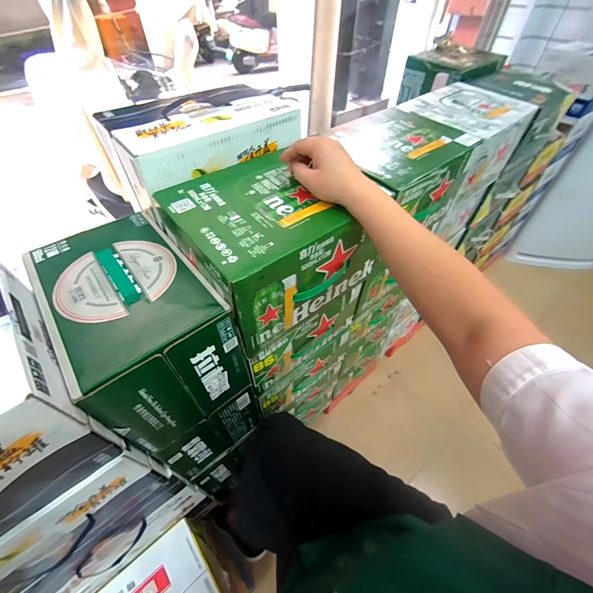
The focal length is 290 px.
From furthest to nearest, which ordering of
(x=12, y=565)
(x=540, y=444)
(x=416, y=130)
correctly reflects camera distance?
(x=416, y=130) > (x=12, y=565) > (x=540, y=444)

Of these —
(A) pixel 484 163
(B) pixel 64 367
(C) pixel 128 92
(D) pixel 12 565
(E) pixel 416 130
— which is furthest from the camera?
(C) pixel 128 92

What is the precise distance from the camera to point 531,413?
0.218m

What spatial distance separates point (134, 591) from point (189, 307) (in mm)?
662

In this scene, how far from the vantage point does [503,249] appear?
192.4cm

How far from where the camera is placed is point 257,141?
0.463 m

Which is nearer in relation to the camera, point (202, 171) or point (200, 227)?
point (200, 227)

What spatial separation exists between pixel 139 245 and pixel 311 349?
0.363m

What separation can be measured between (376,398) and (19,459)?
3.977ft

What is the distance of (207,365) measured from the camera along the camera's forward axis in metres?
0.379

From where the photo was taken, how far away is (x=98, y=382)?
0.935 ft

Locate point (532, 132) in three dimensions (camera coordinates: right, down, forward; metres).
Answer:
(0.620, -0.431, 0.773)

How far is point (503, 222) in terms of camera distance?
1.351 m

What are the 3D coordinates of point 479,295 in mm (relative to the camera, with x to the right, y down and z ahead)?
(179, -1, 286)

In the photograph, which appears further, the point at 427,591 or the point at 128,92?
the point at 128,92

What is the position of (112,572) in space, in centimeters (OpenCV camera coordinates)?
(-38.1, 57.1, 60.9)

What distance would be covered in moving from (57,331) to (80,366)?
63 mm

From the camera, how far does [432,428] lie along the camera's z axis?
123.3 centimetres

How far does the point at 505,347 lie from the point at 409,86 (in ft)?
3.080

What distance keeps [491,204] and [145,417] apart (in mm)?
1116

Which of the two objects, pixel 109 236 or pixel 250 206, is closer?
pixel 250 206

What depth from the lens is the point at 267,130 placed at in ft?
1.523

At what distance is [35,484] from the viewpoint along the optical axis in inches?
11.24
